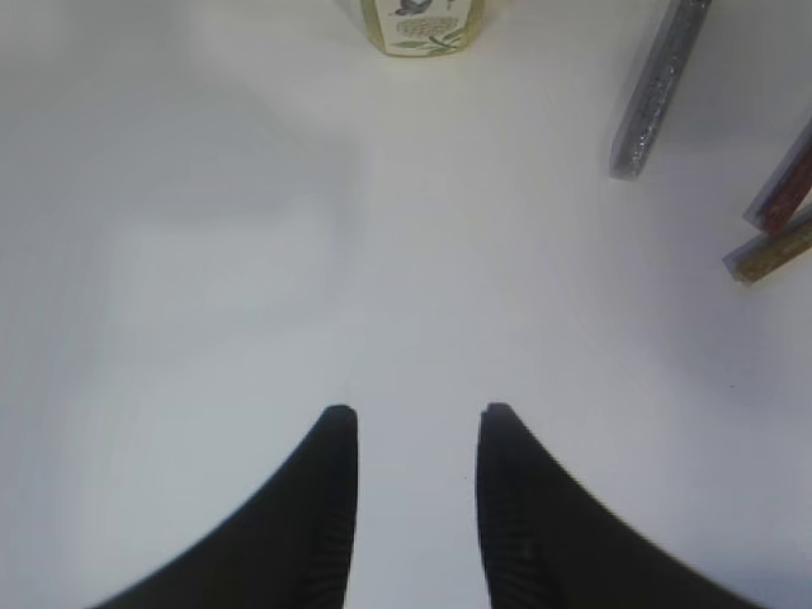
### State the distance between the gripper fingertips and the silver glitter glue pen. [cm]
Distance from the fingertips to the silver glitter glue pen: 28.9 cm.

